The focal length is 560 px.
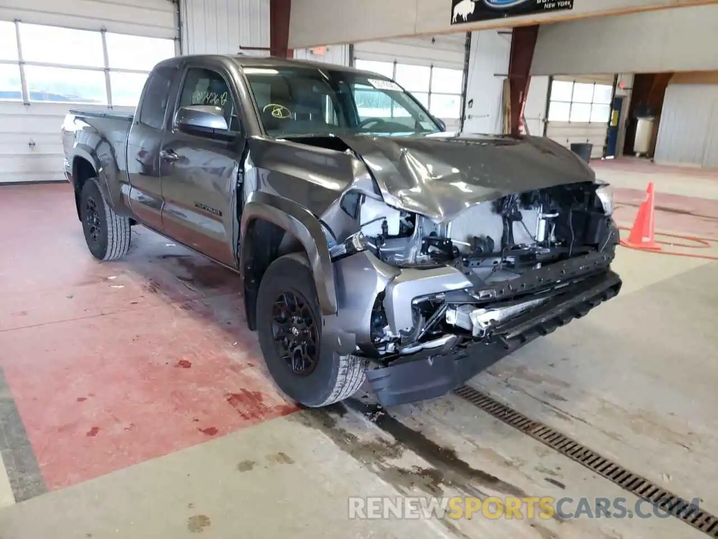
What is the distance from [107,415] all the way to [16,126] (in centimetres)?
948

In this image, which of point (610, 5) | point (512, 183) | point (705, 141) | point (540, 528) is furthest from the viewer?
point (705, 141)

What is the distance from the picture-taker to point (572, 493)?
229 cm

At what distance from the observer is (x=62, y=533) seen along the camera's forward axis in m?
1.98

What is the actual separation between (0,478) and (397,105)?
10.7 feet

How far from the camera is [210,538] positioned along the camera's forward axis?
198cm

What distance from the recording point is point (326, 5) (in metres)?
10.8

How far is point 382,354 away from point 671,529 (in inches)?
50.3

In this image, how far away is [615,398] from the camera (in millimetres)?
3090

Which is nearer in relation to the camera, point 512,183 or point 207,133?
point 512,183

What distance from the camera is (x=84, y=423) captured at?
265 cm

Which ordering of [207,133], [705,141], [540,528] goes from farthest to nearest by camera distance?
1. [705,141]
2. [207,133]
3. [540,528]

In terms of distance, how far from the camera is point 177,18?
36.8ft

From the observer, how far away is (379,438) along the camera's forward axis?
2619mm

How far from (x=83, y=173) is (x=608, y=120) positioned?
2072 centimetres

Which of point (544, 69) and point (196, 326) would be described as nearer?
point (196, 326)

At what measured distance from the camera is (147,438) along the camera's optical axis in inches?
101

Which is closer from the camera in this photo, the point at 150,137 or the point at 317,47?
the point at 150,137

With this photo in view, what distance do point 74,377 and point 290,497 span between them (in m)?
1.62

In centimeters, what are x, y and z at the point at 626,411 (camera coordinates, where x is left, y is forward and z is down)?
(-142, 296, 75)

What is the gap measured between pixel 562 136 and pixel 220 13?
43.2 ft

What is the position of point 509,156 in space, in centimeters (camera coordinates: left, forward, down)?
(-74, 273, -55)

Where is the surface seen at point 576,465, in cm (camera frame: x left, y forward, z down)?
(-97, 248, 87)
